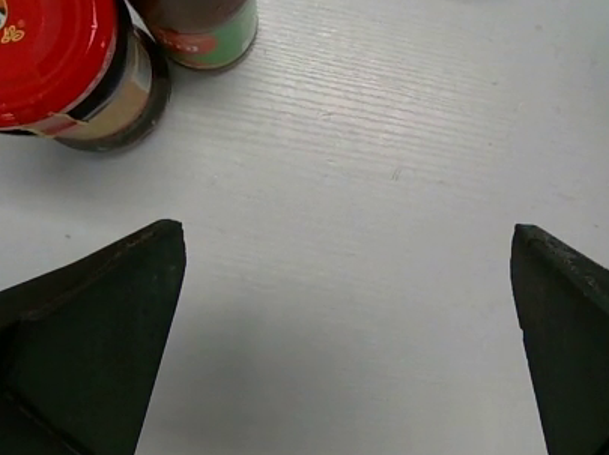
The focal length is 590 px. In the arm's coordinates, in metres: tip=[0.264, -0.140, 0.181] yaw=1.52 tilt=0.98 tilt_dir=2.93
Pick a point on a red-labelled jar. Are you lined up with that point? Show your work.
Red-labelled jar: pixel (18, 38)
Going straight down, the gripper lands at: (283, 224)
Offset right in the image ≈ -0.090 m
Offset up in the image ≈ 0.056 m
Image right, in the arm's axes = (cos(yaw), sin(yaw)) = (cos(1.52), sin(1.52)) = (0.051, 0.999)
Image up, in the arm's axes = (-sin(yaw), cos(yaw)) = (-0.999, 0.051)
Move = offset right × image right + offset up × image up = -0.090 × (0.051, 0.999) + 0.056 × (-0.999, 0.051) = (-0.061, -0.087) m
New position = tip + move = (0.264, -0.140) + (-0.061, -0.087) = (0.203, -0.227) m
Length of the move = √((-0.061)² + (-0.087)²) = 0.106 m
Lined up (within 0.02 m)? 0.106 ≥ 0.02, so no
